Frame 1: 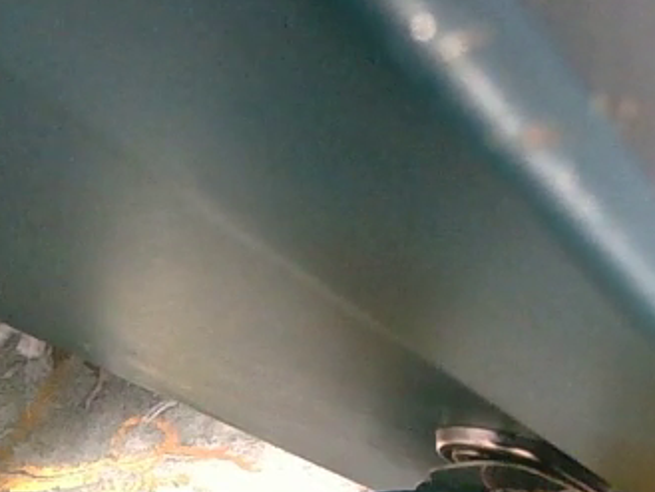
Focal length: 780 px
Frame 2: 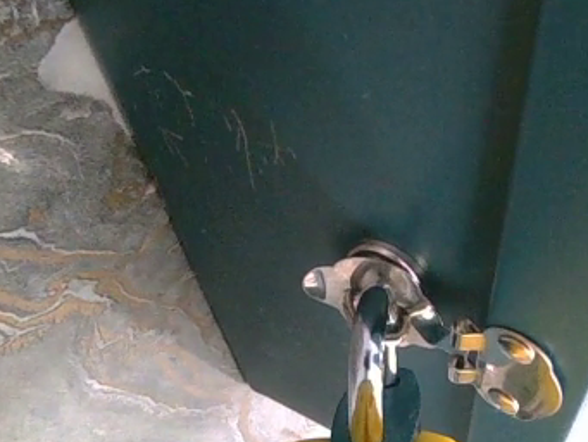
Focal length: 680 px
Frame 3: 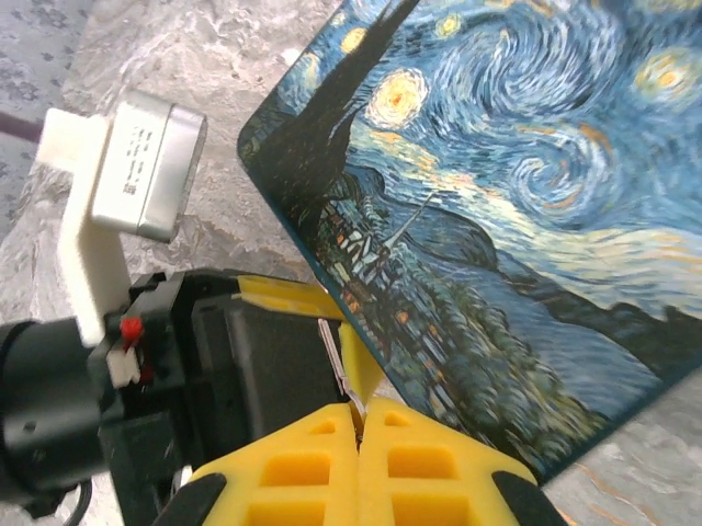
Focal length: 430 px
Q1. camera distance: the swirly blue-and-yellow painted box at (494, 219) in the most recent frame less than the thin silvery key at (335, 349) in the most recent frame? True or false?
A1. True

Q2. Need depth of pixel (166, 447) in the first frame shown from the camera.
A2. 0.119 meters

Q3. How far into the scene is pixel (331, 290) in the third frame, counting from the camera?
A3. 0.140 meters

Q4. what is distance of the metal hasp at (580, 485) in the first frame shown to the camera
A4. 0.076 meters

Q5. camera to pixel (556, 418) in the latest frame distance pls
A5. 0.097 meters

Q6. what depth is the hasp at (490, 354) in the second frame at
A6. 0.091 meters

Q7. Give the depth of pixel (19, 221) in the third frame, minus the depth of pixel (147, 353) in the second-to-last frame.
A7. 0.385 meters

